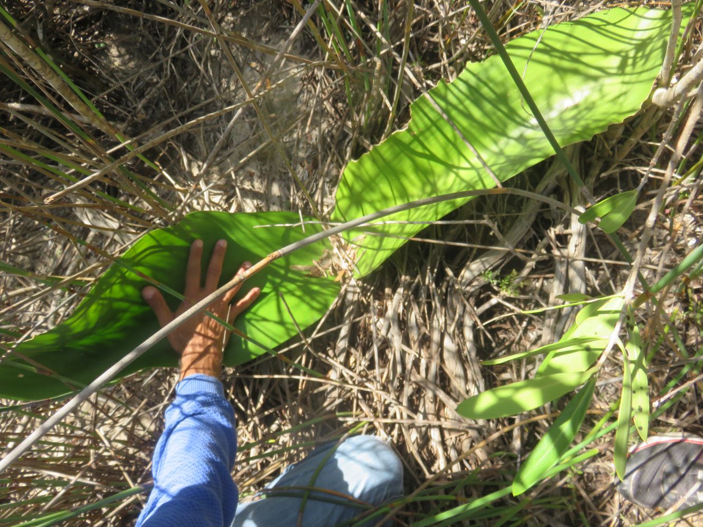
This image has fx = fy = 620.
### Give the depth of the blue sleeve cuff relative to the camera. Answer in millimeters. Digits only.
918

